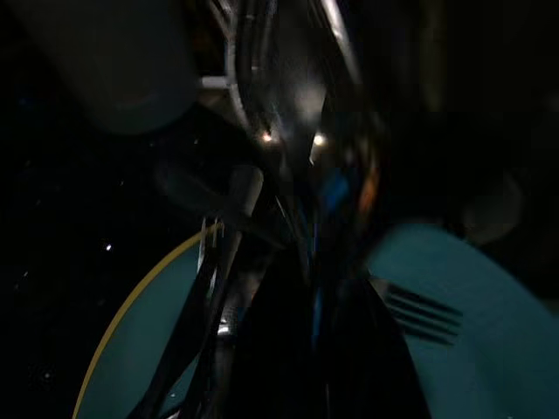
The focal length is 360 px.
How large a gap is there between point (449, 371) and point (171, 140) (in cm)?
25.4

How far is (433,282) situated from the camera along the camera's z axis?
0.564 ft

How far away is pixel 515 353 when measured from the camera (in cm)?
15.2

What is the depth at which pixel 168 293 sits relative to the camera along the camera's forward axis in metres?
0.173

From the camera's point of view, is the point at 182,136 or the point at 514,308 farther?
the point at 182,136

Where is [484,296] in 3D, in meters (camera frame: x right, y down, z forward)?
(0.094, 0.041, 0.164)

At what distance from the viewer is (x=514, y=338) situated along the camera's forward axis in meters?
0.154

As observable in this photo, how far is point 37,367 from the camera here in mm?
195

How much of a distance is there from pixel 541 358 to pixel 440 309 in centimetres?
4.2

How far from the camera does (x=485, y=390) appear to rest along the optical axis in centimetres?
15.0

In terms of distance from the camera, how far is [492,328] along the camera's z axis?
0.158m

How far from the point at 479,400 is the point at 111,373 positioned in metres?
0.159

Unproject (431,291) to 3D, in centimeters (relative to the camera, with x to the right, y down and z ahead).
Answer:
(7.2, 4.1, 17.1)

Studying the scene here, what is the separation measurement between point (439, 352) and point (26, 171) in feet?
1.061

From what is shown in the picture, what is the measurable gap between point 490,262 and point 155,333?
0.528 ft

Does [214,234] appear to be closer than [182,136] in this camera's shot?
Yes

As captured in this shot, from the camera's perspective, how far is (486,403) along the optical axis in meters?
0.148

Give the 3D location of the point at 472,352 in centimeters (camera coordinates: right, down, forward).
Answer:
(8.4, 6.5, 15.7)

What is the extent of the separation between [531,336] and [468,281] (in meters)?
0.032

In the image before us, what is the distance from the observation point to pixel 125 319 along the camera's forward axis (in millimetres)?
169
